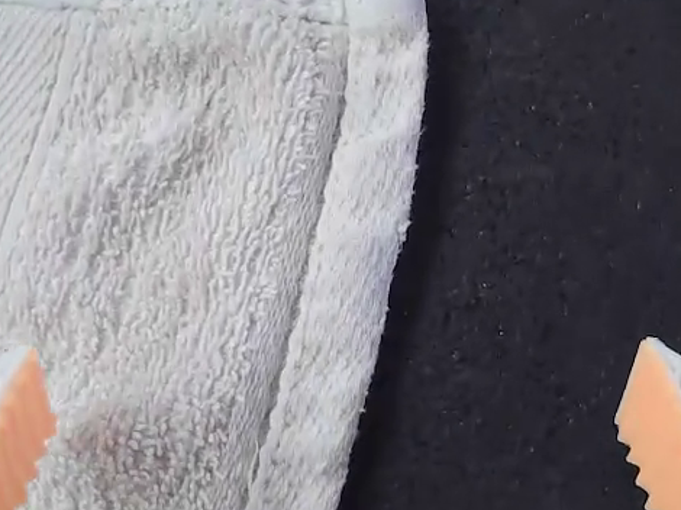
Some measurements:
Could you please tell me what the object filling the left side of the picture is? It is an off-white terry-cloth towel with a stitched hem.
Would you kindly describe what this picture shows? The picture shows a close-up of an off-white towel lying on a dark surface, with orange gripper fingertips visible at the lower left and right edges.
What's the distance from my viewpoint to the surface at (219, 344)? 12.3 centimeters.
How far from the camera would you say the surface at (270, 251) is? It's about 12.6 centimeters away.
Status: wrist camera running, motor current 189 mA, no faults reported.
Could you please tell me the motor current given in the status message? 189 mA
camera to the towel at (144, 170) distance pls Roughly 13.2 centimeters.
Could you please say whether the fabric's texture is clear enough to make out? Yes, its texture is clearly visible.
